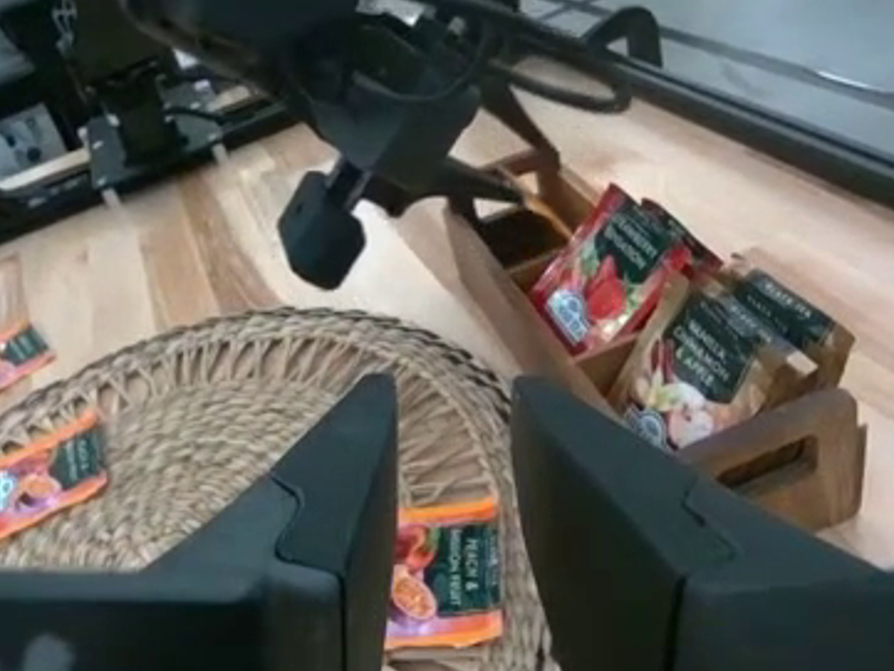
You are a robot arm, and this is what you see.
lateral correction for the small wooden tray near column 788, row 456: right
the small wooden tray near column 788, row 456 forward distance from tips along the tool axis (cm): 14.2
required vertical end effector shift to the small wooden tray near column 788, row 456, wrist frame (cm): down: 10.5
